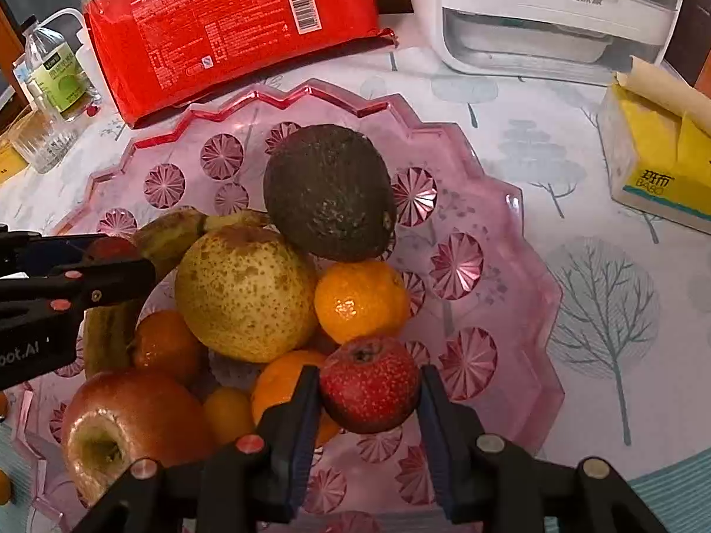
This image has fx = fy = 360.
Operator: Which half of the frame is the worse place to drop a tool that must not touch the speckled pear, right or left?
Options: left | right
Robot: left
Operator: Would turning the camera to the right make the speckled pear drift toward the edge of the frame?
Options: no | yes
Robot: yes
